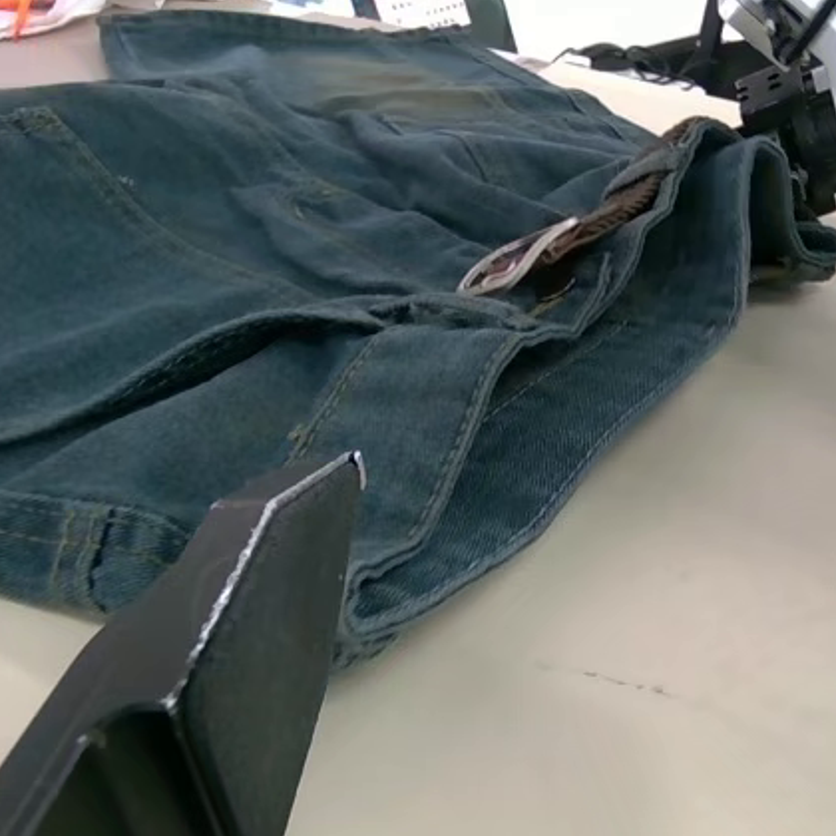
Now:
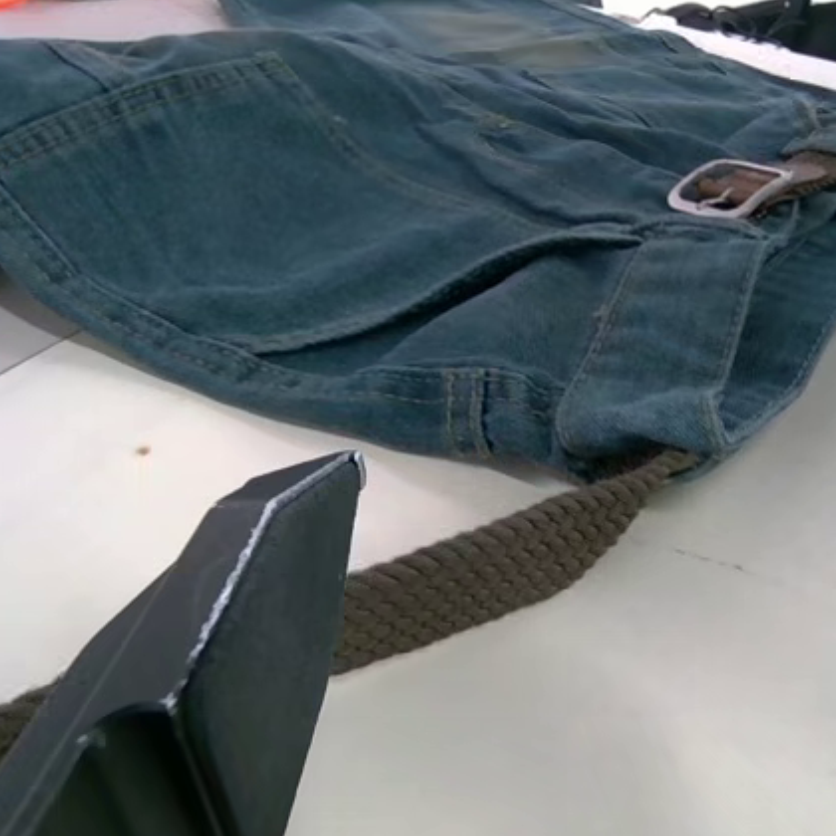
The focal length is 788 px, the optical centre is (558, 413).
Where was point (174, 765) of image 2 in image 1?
on the gripper
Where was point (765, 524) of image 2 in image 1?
[685, 635]
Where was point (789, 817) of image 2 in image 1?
out of view
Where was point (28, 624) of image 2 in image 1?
out of view
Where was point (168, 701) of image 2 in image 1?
on the gripper
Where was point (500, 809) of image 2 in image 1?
out of view
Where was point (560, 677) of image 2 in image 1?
out of view
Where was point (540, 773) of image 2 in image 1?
out of view
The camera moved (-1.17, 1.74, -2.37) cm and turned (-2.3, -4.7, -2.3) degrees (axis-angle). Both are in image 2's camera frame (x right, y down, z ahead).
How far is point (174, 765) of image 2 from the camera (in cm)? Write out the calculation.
Match in image 1: it moves with the camera, so can't triangulate
Depth by eye ~ 5.9 cm
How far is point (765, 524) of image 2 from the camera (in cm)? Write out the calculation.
Match in image 1: (685, 635)
Lens distortion: small
Corrected for the turn = (685, 635) rotated by (2.3, 4.7, 2.3) degrees = (742, 611)
Disparity in y = 611 - 524 = 87 px
Pixels from centre = 611 - 413 = 198 px
Depth = (focal length * move down - pixels from centre * move ahead) / disparity = (788 * 1.74 - 198 * (-2.37)) / 87 = (1371.12 - (-469.26)) / 87 = 1840.38 / 87 = 21.2 cm
